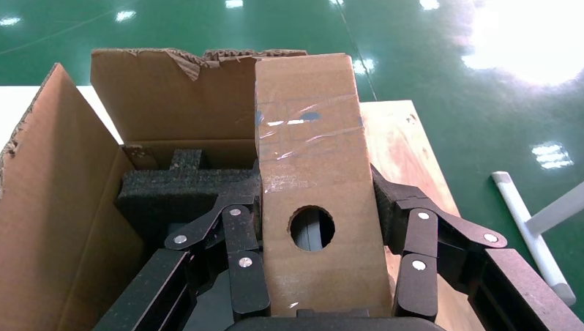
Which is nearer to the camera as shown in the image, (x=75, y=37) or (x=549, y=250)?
(x=549, y=250)

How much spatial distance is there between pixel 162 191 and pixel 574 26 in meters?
2.730

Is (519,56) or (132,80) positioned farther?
(519,56)

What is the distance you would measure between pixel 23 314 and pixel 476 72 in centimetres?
206.8

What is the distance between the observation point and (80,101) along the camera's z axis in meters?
0.359

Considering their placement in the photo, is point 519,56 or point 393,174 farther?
point 519,56

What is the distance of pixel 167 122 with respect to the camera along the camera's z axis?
0.425 m

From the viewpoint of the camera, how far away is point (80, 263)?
0.350 meters

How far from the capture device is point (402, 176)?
1.235 m

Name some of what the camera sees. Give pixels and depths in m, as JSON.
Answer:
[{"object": "big box", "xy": [49, 209], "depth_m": 0.305}, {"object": "dark foam", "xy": [181, 192], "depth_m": 0.421}]

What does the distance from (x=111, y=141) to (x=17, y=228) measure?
0.173 meters

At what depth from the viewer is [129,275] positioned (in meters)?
0.455

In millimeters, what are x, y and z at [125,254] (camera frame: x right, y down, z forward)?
(-234, 125, 447)

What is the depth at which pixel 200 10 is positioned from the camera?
5.966ft

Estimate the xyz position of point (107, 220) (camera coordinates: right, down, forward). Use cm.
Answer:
(-23.6, 7.0, 40.8)

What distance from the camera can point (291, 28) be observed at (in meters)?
1.813

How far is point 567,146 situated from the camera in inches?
61.01

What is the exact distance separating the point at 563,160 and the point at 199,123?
1793 mm
